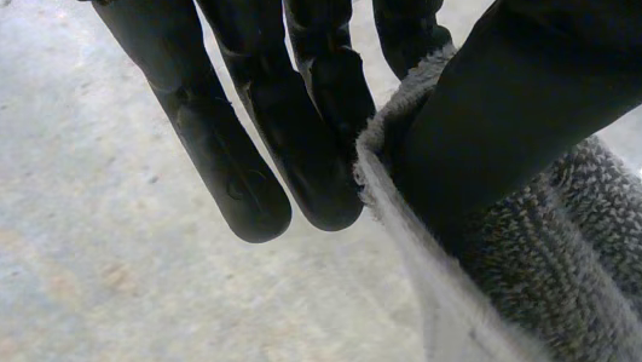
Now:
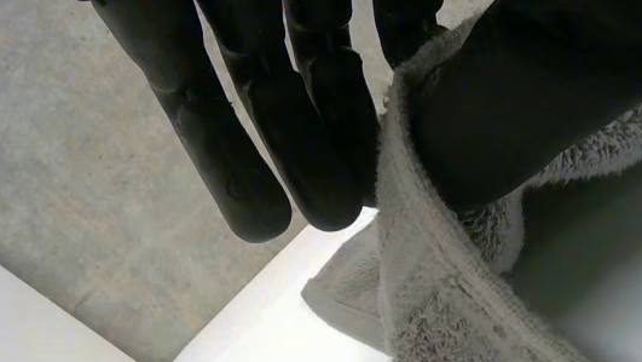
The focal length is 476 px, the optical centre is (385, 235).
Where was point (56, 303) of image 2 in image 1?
out of view
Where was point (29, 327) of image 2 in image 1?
out of view
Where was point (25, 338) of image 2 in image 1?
out of view
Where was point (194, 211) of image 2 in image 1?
out of view
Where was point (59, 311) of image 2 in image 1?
out of view
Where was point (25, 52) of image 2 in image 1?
[75, 346]
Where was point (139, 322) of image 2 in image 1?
out of view
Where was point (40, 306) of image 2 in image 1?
out of view
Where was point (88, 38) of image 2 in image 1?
[133, 332]
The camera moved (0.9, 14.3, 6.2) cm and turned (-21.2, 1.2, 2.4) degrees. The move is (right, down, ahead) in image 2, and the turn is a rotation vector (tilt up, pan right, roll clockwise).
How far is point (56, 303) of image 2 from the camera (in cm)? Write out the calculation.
Match in image 1: out of view, so can't triangulate
Depth by eye: about 59.9 cm
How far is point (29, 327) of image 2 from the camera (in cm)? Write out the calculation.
Match in image 1: out of view, so can't triangulate
Depth by eye: about 51.2 cm
